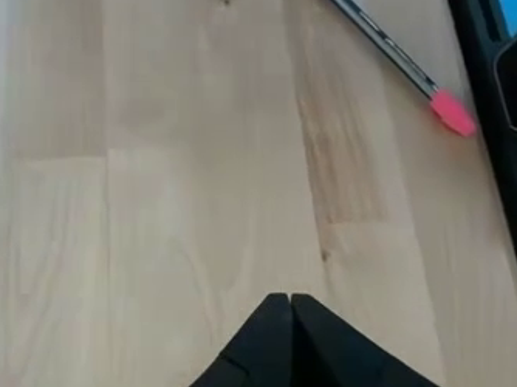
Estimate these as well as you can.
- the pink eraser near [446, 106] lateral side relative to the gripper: right
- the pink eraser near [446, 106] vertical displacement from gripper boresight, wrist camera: up: 3.0 centimetres
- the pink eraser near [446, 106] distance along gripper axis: 16.7 centimetres
